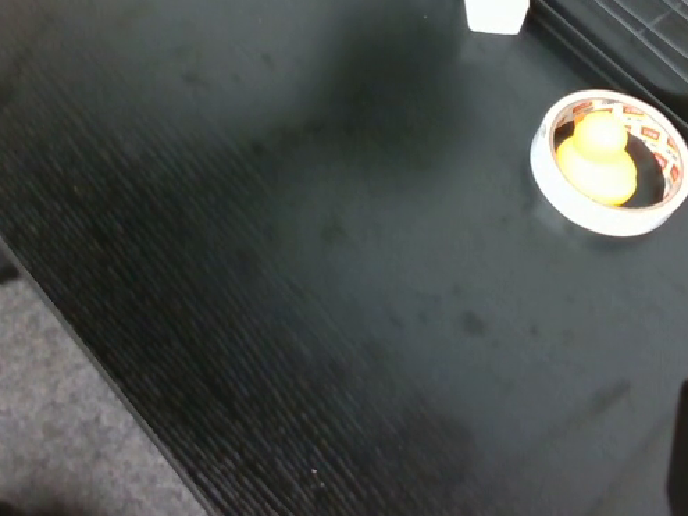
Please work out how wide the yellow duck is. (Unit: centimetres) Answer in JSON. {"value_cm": 5.0}
